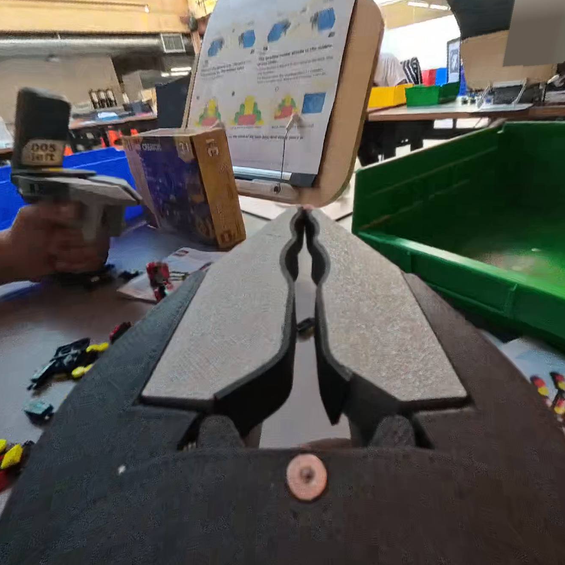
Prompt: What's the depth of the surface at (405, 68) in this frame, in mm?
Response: 2022 mm.

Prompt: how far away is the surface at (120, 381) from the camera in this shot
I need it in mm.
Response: 72 mm.

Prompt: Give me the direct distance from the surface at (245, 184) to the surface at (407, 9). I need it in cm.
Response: 556.2 cm.

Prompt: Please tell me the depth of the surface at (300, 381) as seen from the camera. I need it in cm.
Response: 23.1 cm.

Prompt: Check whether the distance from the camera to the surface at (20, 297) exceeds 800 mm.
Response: No.

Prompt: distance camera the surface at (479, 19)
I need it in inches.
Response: 47.6 in.

